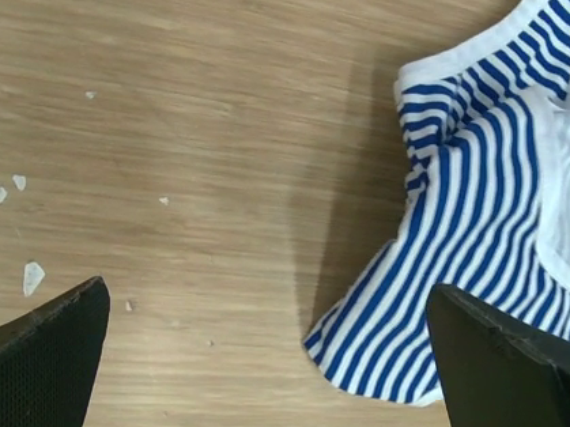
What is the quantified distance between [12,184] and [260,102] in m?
0.123

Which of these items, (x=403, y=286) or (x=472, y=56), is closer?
(x=403, y=286)

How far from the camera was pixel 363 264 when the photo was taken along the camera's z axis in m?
0.295

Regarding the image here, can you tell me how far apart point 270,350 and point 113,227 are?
0.339ft

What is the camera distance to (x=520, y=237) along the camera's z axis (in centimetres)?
25.0

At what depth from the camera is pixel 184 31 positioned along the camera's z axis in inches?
10.20

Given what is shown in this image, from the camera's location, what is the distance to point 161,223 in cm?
26.3

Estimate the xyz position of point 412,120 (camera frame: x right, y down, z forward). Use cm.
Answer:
(6.2, -4.5, 26.0)

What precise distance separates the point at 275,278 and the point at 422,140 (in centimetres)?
10.2

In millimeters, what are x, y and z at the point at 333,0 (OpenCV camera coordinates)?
(25, -110, 278)

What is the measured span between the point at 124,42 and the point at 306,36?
90 mm

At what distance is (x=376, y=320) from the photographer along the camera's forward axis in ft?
0.849

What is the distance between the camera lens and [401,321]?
260 millimetres

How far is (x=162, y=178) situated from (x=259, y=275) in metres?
0.070

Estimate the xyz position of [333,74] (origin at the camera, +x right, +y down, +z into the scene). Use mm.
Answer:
(26, -73, 282)

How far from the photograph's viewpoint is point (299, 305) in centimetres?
28.7

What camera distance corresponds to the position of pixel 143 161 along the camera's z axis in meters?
0.259

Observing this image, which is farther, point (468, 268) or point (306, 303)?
point (306, 303)

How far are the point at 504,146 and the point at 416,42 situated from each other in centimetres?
8.5

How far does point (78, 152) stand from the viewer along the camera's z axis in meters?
0.250
